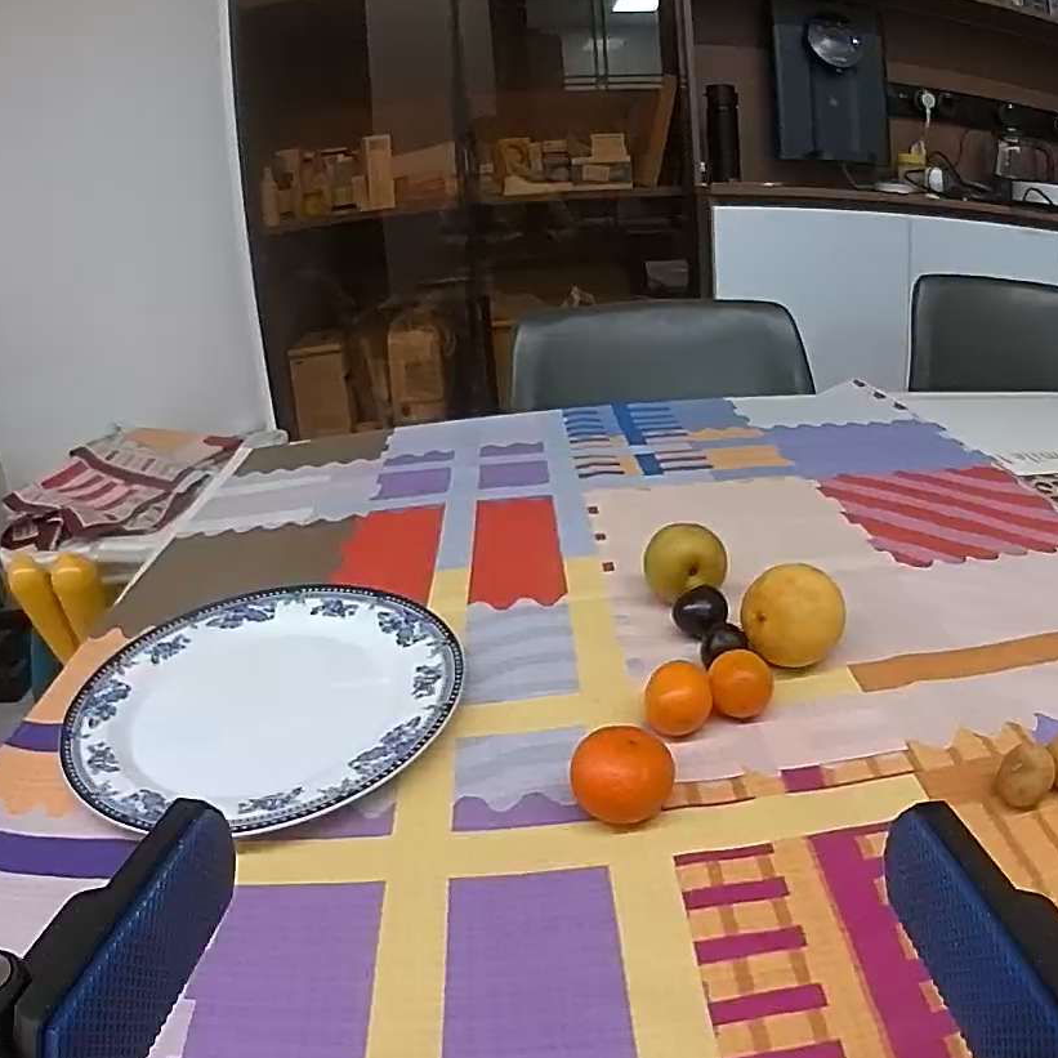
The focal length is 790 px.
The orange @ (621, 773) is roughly 0.04 m across.
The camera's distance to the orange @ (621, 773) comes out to 0.29 m.
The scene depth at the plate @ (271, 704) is 0.38 m.
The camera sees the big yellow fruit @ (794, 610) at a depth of 0.36 m.
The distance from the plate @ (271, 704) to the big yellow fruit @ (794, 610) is 0.26 m.
